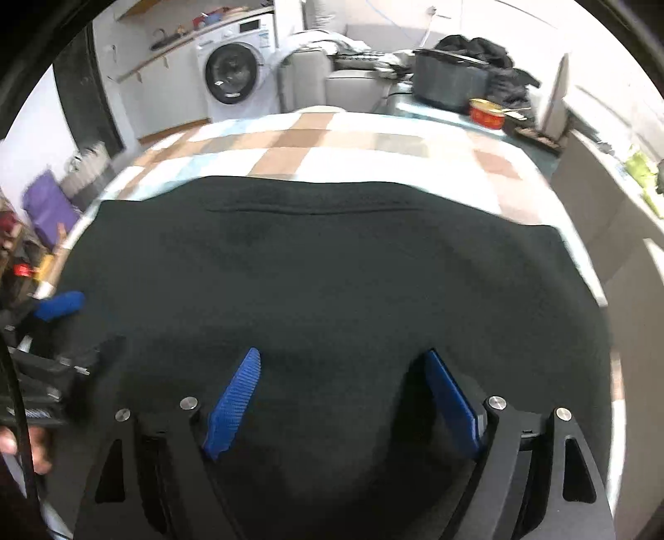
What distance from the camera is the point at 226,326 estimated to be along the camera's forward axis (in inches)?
5.40

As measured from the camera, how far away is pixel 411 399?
115 mm

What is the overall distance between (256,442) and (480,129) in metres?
0.900

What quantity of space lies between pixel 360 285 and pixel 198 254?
124 mm

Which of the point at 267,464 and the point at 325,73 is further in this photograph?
the point at 325,73

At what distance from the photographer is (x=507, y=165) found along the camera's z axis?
0.260 m

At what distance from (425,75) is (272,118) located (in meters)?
0.677

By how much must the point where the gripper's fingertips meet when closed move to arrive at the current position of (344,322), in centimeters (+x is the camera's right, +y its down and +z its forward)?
(0.0, -1.8, 0.8)

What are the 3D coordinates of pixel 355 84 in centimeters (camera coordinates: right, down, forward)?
(8.2, -125.0, 119.5)

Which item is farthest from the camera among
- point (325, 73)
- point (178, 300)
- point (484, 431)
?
point (325, 73)

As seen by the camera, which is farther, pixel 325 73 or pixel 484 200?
pixel 325 73

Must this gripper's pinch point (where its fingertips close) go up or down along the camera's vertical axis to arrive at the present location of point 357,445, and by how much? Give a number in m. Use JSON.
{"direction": "down", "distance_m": 0.038}

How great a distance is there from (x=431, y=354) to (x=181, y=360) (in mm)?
138

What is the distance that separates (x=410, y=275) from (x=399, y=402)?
0.078 meters

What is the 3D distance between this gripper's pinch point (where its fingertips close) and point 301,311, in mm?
35

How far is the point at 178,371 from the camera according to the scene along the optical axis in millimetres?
120

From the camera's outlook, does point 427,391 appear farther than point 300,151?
No

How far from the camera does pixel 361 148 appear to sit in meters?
0.270

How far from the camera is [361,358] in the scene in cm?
12.7

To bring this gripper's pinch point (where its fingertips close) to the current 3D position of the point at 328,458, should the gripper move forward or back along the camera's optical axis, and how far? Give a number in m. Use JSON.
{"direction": "back", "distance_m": 0.029}

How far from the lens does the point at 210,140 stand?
1.105ft

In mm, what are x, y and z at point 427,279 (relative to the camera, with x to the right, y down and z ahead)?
(53, -5, 153)

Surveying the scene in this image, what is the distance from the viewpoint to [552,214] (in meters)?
0.204

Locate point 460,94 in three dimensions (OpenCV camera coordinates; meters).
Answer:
(0.413, -0.671, 0.622)

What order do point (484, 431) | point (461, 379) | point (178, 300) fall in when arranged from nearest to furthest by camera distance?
point (484, 431) < point (461, 379) < point (178, 300)

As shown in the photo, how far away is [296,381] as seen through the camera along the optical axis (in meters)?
0.121

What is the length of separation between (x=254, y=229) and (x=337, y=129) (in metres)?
0.228
